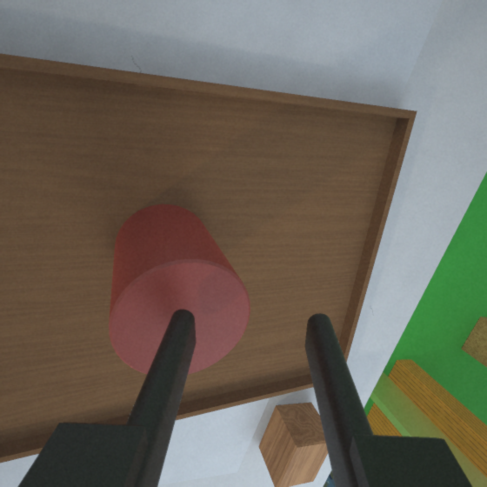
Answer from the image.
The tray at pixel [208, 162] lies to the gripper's left.
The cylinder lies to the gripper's left.
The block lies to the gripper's right.
